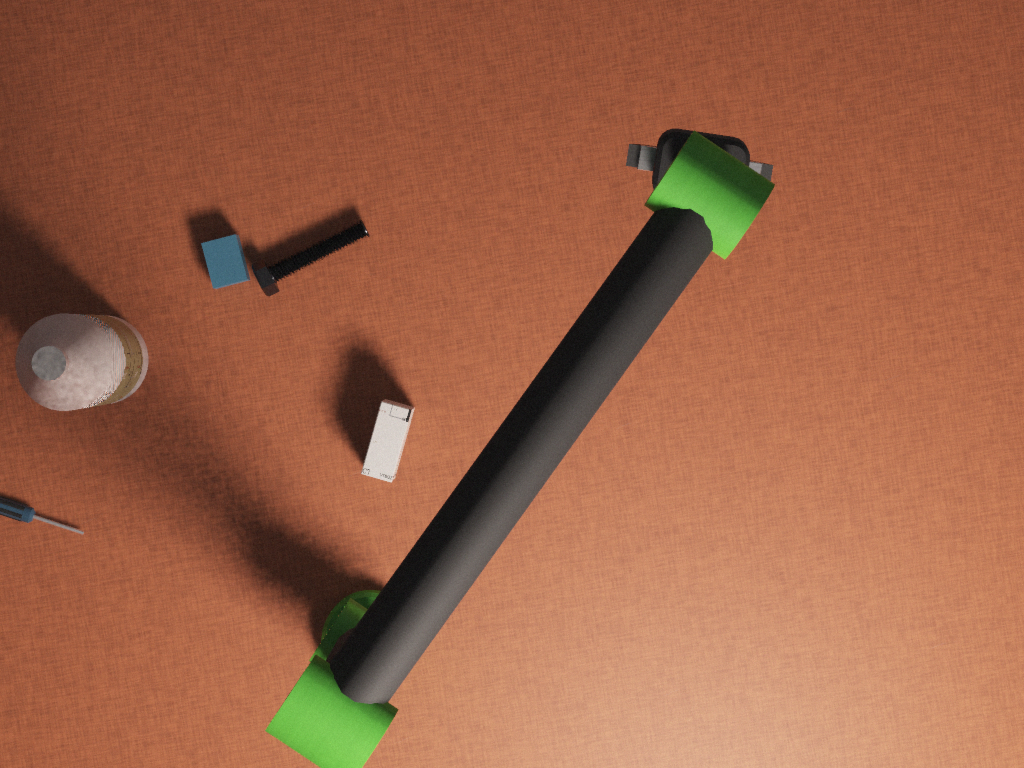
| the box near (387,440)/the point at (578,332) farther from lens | The box near (387,440). |
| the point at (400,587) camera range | 204 cm. |
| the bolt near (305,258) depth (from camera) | 260 cm. |
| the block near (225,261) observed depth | 259 cm. |
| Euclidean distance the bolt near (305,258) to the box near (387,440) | 20 cm. |
